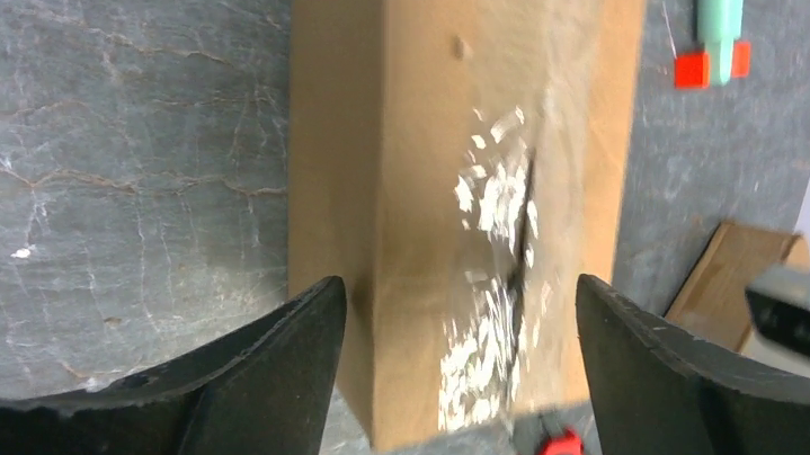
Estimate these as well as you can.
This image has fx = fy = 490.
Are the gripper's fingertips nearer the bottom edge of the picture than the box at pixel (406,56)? yes
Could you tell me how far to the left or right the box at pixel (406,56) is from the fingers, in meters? left 0.013 m
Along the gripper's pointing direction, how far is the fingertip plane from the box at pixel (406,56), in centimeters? 3.4 cm
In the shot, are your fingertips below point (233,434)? no
